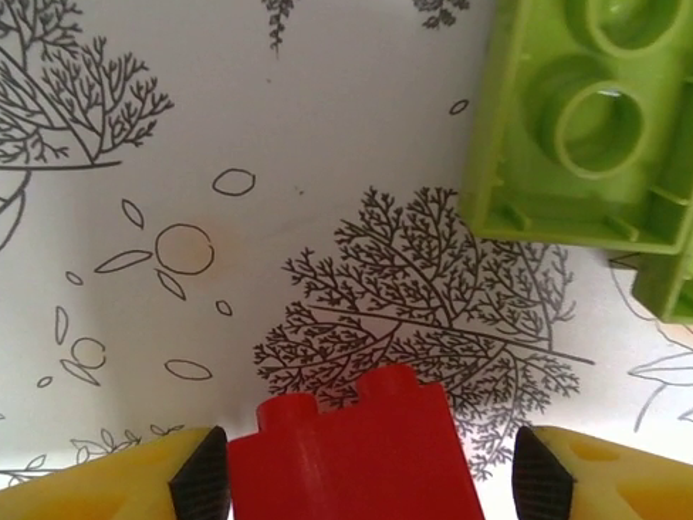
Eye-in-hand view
Operator: Give the depth of pixel (300, 159) relative to the camera. Report lengths in meters.
Robot: 0.084 meters
Operator: Pixel (164, 90) is how far from the camera (meters)?
Robot: 0.079 meters
Operator: What is the distance between the camera and pixel (359, 363) (meters)?
Robot: 0.099 meters
Operator: Along the viewing direction, how far away is pixel (626, 127) (meters)?
Robot: 0.076 meters
Operator: For this image, determine the depth of pixel (591, 443). Report lengths in meters.
Robot: 0.080 meters
Operator: Tell me the distance from the viewpoint to pixel (145, 10). Report lengths in meters.
Robot: 0.074 meters
